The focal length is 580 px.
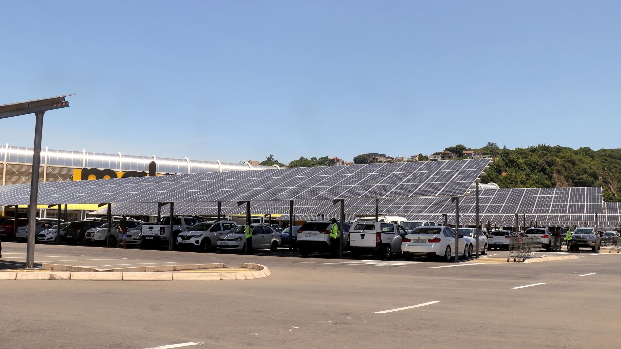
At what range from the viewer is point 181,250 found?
32.2 meters

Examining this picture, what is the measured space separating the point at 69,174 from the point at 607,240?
209 feet

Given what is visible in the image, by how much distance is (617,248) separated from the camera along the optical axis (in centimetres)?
4159

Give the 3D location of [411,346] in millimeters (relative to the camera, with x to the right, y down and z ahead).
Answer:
(1190, 2038, 6824)

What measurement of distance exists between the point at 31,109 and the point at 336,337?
11.6m

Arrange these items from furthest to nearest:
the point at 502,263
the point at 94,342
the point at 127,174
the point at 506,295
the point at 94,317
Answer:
the point at 127,174
the point at 502,263
the point at 506,295
the point at 94,317
the point at 94,342

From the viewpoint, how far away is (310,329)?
7.86 meters

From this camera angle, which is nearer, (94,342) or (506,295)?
(94,342)

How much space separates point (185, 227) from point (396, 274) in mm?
19755

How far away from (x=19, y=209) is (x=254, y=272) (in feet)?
193

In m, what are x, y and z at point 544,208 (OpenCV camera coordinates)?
(20.70, 2.97, 51.00)

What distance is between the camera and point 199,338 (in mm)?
7023

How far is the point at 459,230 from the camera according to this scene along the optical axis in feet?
110

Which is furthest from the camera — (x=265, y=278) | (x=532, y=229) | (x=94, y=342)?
(x=532, y=229)

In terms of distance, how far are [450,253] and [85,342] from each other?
20.9 m

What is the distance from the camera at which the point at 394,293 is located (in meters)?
12.4

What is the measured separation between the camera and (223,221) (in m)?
32.6

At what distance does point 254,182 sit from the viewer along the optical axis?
117 ft

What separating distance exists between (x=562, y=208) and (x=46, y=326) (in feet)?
161

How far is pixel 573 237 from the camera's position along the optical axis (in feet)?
131

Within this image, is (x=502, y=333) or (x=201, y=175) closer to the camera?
(x=502, y=333)

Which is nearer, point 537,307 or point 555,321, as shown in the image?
point 555,321

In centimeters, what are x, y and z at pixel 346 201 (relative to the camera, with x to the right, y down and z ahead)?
(232, 173, 3681)
